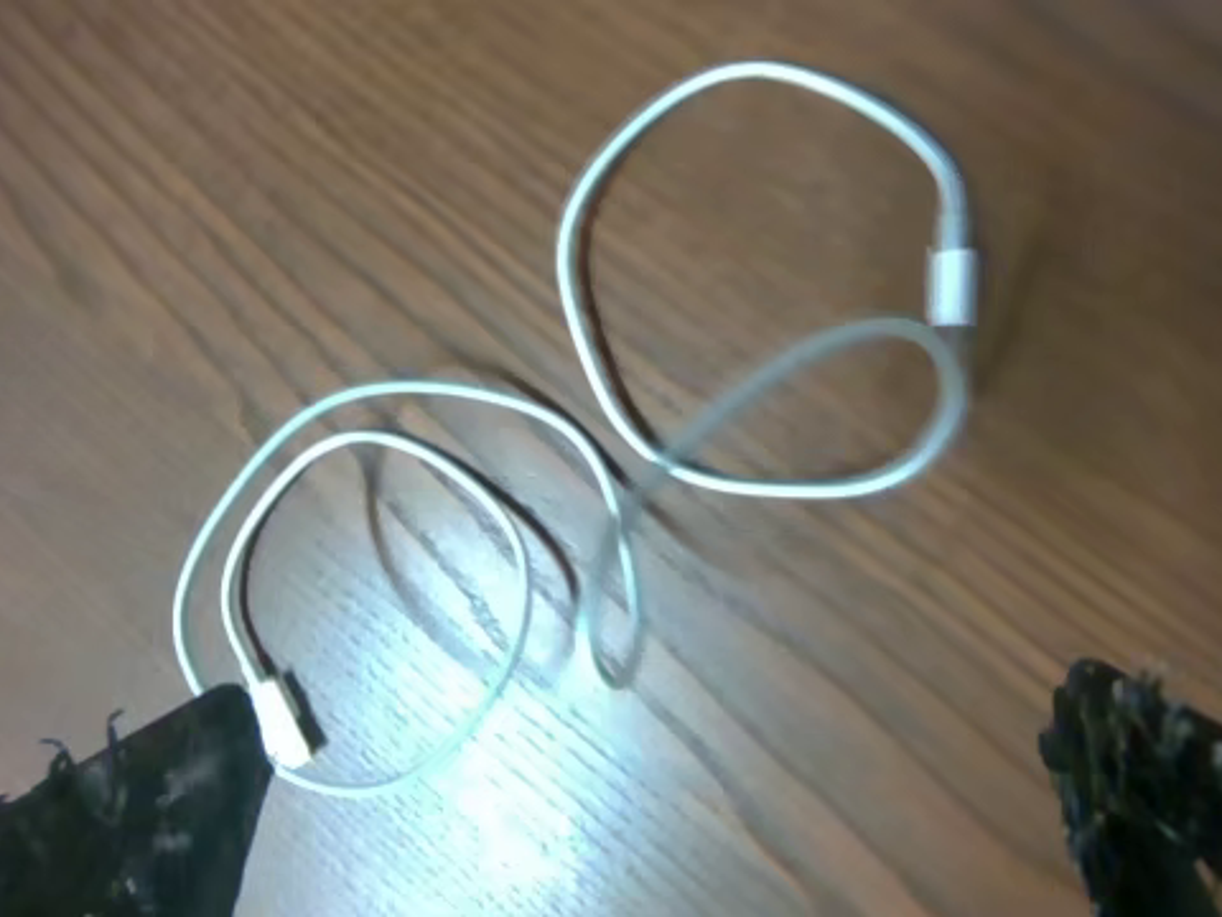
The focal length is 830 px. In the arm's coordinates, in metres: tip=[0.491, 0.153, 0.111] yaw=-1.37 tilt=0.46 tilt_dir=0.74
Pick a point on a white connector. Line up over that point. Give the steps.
White connector: at (288, 747)
Going straight down, the gripper lands at: (751, 576)
Offset right in the picture ≈ -0.141 m
Offset up in the picture ≈ -0.061 m
Picture right, in the arm's axes = (cos(yaw), sin(yaw)) = (cos(-1.37), sin(-1.37)) = (0.199, -0.980)
Picture up, in the arm's axes = (-sin(yaw), cos(yaw)) = (0.980, 0.199)
Move = offset right * picture right + offset up * picture up = -0.141 * (0.199, -0.980) + (-0.061) * (0.980, 0.199) = (-0.088, 0.126) m
Goal = tip + move = (0.491, 0.153) + (-0.088, 0.126) = (0.403, 0.279) m
Length of the move = sqrt((-0.088)^2 + 0.126^2) = 0.154 m
Lined up to begin with (within 0.02 m)? 0.154 >= 0.02, so no
